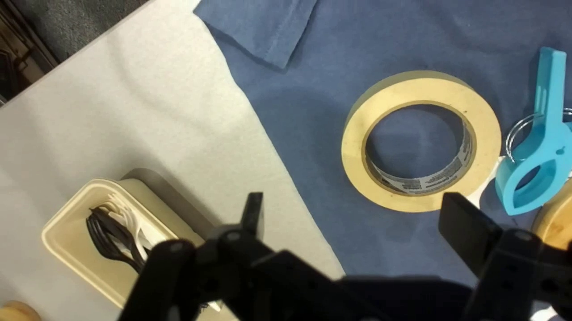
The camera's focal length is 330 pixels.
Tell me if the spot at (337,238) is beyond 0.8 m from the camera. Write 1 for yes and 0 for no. 0
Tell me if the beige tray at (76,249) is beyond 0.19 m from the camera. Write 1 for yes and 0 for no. 1
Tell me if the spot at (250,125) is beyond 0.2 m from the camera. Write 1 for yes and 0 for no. 1
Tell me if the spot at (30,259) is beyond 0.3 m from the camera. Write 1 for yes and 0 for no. 1
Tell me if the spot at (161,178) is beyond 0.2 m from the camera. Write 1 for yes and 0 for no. 1
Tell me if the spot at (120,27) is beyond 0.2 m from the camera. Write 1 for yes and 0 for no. 1
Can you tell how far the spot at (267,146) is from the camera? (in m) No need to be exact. 0.30
